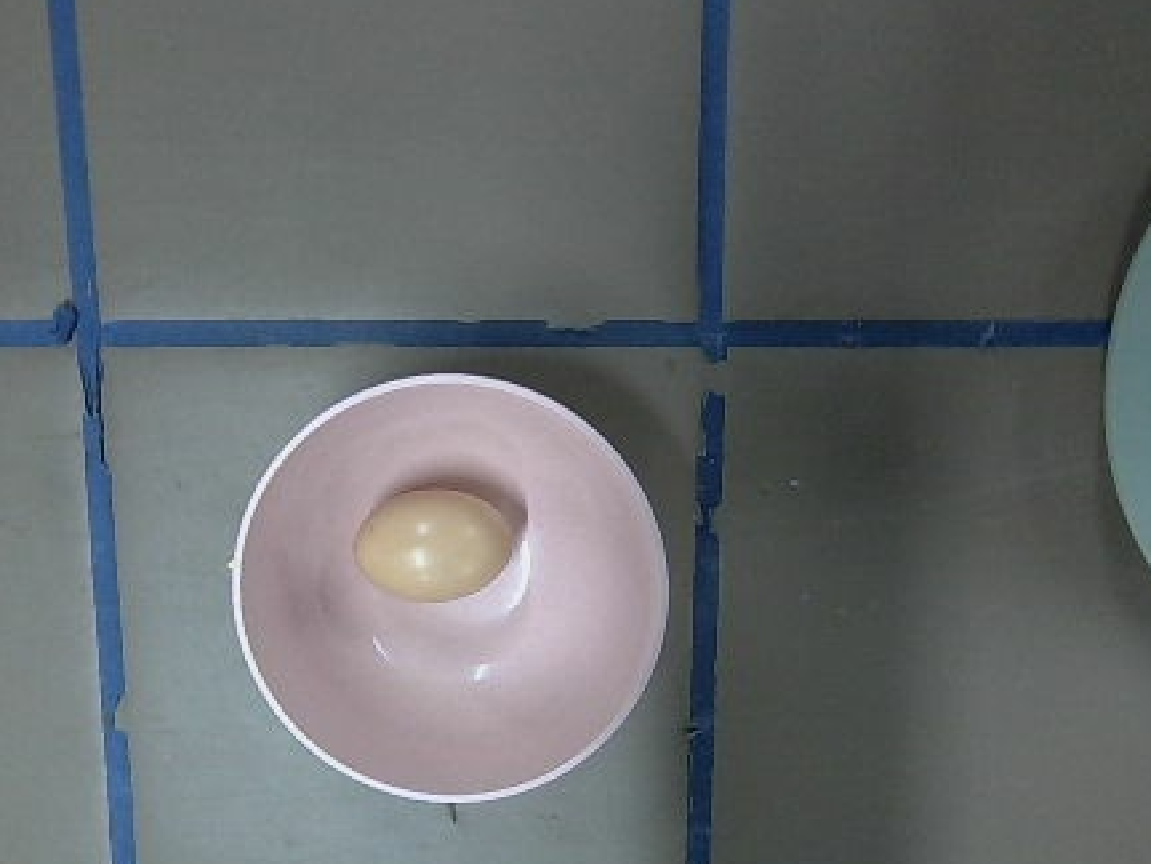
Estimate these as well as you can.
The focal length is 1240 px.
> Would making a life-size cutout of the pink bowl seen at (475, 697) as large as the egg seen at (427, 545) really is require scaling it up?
No
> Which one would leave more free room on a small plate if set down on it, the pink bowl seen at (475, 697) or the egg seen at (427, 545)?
The egg
